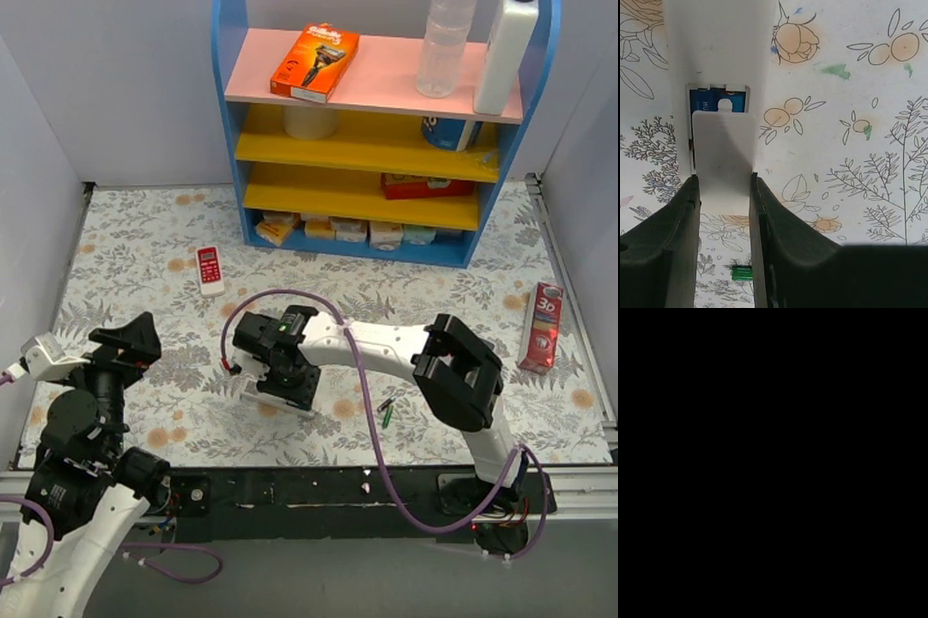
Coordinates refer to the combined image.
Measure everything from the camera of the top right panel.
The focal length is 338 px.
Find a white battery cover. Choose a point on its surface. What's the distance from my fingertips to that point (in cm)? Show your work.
Where the fingertips would meet: pixel (725, 183), depth ≈ 14.9 cm
White battery cover: pixel (722, 146), depth ≈ 13.3 cm
Ahead = object depth - fingertip depth = 13.3 - 14.9 = -1.6 cm
Right of the fingertips ≈ -0.1 cm
Down from the fingertips ≈ -1.7 cm
Distance = √(ahead² + right² + down²) = √((-1.6)² + (-0.1)² + (-1.7)²) = 2.3 cm
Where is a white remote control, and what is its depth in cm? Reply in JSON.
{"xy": [721, 8], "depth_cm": 10.2}
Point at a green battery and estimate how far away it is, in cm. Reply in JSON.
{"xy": [742, 273], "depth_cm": 26.8}
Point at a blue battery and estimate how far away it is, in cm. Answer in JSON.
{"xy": [713, 93], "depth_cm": 12.4}
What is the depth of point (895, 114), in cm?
15.8
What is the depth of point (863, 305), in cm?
3.2
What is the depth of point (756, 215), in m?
0.100
